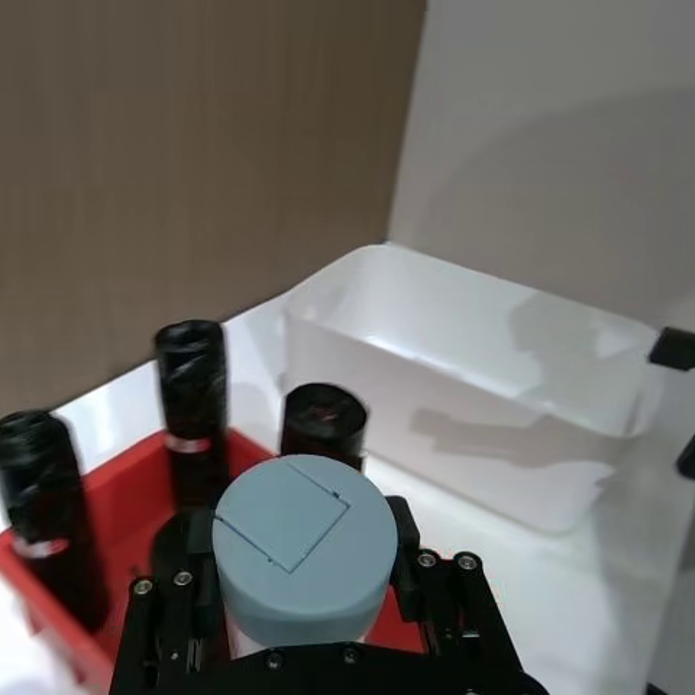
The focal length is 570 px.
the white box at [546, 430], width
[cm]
26.8 centimeters
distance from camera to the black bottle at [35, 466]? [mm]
282 millimeters
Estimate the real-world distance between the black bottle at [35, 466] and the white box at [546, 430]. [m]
0.324 meters
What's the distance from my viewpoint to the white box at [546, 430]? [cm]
39.0 centimeters
